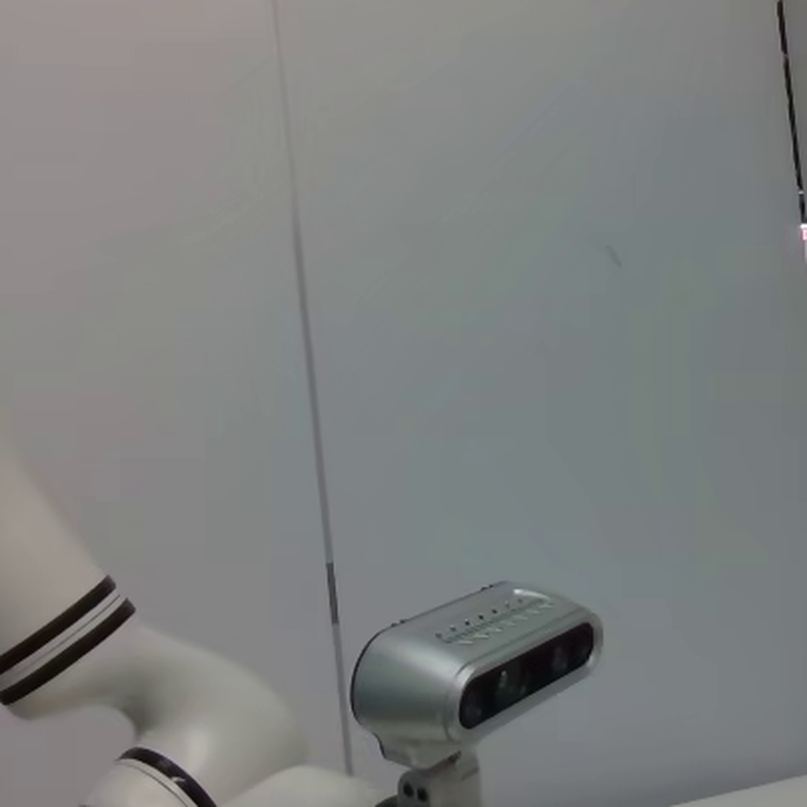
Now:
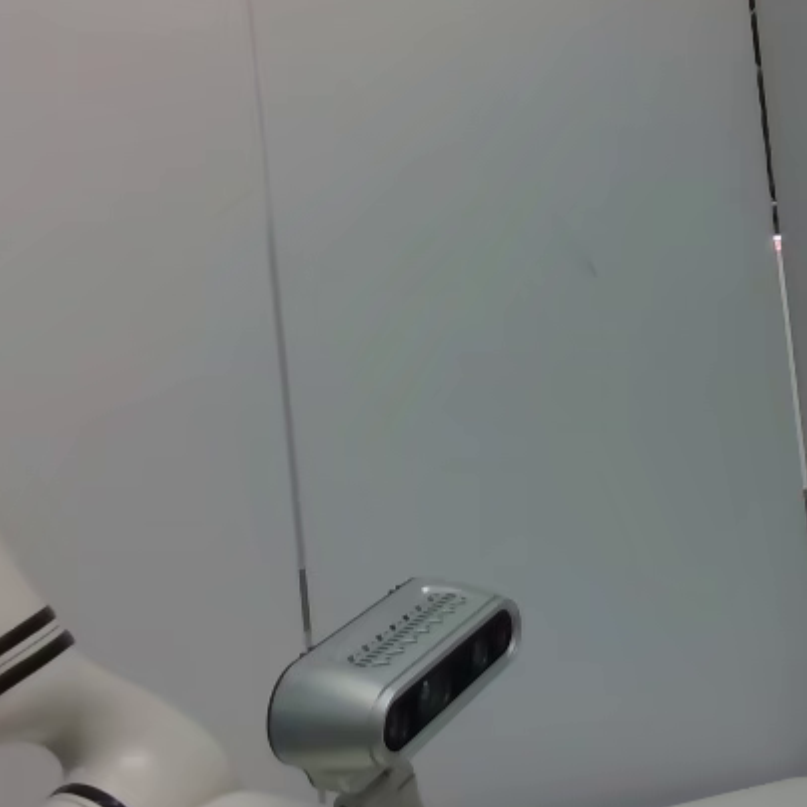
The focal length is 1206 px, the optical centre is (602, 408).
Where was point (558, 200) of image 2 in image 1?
[583, 194]
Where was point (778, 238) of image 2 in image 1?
[805, 227]
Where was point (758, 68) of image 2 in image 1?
[784, 56]
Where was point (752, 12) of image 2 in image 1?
[778, 0]
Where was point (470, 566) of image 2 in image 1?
[497, 561]
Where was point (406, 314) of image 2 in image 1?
[431, 309]
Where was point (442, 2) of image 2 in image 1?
out of view
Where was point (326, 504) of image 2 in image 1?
[353, 499]
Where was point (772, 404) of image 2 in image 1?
[799, 397]
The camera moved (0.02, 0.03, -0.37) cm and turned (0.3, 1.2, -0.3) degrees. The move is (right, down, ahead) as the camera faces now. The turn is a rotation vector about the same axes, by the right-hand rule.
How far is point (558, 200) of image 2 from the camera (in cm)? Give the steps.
Same point in image 1: (583, 194)
Lens distortion: small
With the camera's turn undone = (583, 194) rotated by (-0.3, -1.2, 0.3) degrees = (559, 200)
Disparity in x = 559 - 558 = 1 px, too small to triangulate
Depth ~ 92.9 cm
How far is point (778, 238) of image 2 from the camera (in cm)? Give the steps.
Same point in image 1: (805, 227)
Lens distortion: small
With the camera's turn undone = (805, 227) rotated by (-0.3, -1.2, 0.3) degrees = (780, 235)
Disparity in y = 235 - 238 = -3 px, too small to triangulate
Depth ~ 99.4 cm
